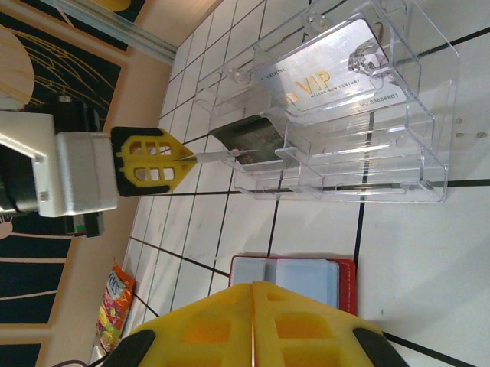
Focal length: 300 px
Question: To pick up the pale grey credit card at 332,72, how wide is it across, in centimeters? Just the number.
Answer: 5.4

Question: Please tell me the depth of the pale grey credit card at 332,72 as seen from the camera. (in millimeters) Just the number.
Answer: 183

